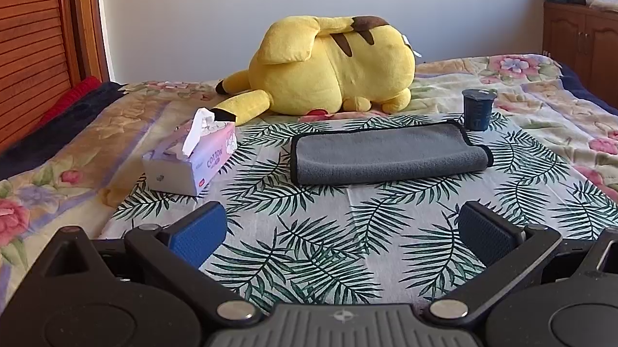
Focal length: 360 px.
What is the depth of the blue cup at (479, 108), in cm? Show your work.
Real span: about 7.8 cm
Edge pixels: (479, 89), (479, 131)
Span in pixels = 131 - 89 = 42 px
Distance from the camera = focal length * real span / span in pixels = 360 * 7.8 / 42 = 66.9 cm
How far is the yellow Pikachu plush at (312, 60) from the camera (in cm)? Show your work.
Real span: about 21.0 cm
Edge pixels: (309, 16), (317, 109)
Span in pixels = sqrt((317 - 309)^2 + (109 - 16)^2) = 93 px
Distance from the camera = focal length * real span / span in pixels = 360 * 21.0 / 93 = 81.3 cm
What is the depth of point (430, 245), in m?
0.354
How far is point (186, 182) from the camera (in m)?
0.445
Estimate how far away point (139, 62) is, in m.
1.720
